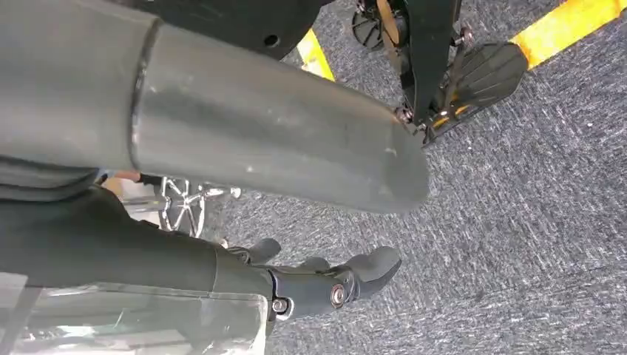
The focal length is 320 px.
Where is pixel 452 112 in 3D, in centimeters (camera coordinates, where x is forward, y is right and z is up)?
(55.4, 24.1, 11.6)

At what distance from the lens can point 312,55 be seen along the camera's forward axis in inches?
30.76

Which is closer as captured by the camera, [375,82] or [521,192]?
[521,192]

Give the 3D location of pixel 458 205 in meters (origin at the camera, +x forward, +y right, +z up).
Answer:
(0.576, 0.261, -0.047)

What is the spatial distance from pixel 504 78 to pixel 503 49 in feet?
0.153

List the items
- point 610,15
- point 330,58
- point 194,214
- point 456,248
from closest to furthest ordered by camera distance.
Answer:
1. point 610,15
2. point 456,248
3. point 330,58
4. point 194,214

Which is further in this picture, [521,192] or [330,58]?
[330,58]

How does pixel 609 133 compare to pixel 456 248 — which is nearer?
pixel 609 133

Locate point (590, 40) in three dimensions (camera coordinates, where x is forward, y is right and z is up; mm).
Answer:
(449, 392, 198)

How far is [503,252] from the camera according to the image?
53.3 cm

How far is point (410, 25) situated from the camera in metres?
0.304

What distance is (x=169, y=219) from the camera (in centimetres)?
117.8

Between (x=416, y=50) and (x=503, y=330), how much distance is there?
0.490 m

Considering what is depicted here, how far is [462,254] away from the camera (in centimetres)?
57.7

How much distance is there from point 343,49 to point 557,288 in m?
0.604

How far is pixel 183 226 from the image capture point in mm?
1163

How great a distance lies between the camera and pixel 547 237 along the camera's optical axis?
0.493m

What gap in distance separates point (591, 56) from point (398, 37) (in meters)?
0.333

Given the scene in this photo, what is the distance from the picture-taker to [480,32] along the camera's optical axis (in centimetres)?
53.6

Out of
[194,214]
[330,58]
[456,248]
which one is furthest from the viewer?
[194,214]

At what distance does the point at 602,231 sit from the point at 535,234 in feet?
0.263

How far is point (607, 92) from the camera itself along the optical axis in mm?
441

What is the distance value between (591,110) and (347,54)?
456 millimetres
